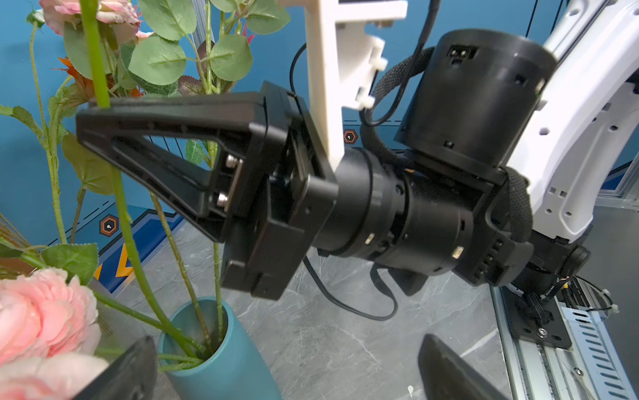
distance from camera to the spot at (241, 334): 26 centimeters.
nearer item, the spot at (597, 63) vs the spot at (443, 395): The spot at (443, 395).
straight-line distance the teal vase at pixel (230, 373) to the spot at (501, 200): 25 centimeters.
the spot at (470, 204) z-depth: 17 centimeters.
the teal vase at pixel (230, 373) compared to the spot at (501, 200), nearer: The spot at (501, 200).
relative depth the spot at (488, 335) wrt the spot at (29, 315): 33 centimeters.
